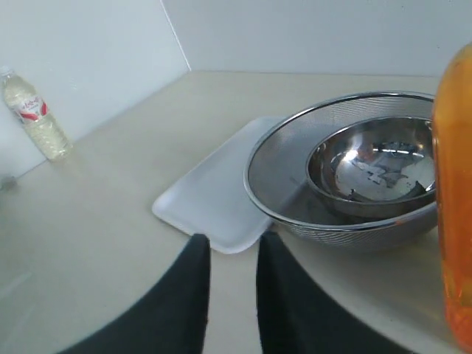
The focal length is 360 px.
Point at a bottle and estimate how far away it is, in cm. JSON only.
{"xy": [22, 97], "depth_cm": 72.1}
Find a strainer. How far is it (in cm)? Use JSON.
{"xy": [276, 184], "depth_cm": 43.1}
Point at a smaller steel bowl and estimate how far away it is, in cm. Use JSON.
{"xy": [371, 171], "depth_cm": 38.1}
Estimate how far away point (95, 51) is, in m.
0.864
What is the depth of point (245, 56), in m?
0.844
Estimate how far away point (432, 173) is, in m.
0.350
